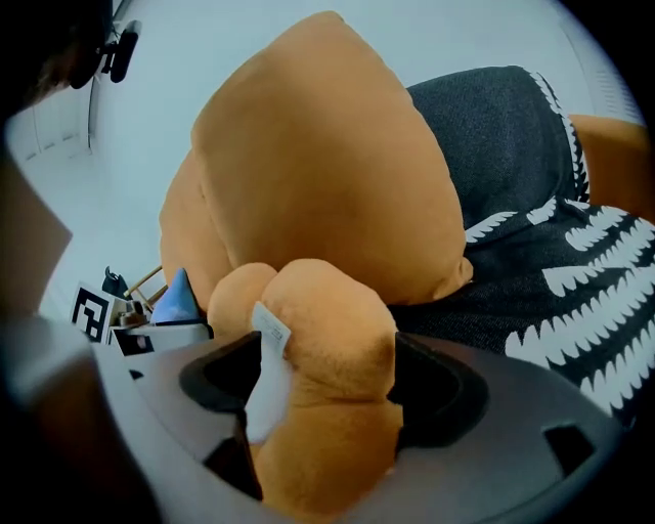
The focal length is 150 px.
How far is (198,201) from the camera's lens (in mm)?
275

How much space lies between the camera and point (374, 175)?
118 millimetres

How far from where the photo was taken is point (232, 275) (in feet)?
0.587

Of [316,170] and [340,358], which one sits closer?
[340,358]

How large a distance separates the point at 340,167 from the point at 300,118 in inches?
2.81

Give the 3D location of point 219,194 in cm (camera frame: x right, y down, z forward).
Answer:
(-16.9, -10.5, 20.9)

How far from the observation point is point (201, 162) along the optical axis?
216 millimetres

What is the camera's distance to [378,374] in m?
0.090

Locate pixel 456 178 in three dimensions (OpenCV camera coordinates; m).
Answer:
(0.200, -0.125, 0.179)

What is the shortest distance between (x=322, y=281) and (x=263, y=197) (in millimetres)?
124

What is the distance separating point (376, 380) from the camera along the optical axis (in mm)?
89

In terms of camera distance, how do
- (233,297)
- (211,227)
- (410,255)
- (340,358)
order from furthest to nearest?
(211,227) → (233,297) → (410,255) → (340,358)

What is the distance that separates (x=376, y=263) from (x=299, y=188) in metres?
0.107

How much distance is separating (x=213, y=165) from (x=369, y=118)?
24.4cm

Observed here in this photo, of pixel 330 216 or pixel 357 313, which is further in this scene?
pixel 330 216

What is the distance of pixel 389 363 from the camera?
3.71 inches

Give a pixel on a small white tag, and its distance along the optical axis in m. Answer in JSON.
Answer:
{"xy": [272, 328], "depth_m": 0.109}

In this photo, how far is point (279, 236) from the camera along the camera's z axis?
0.177 m
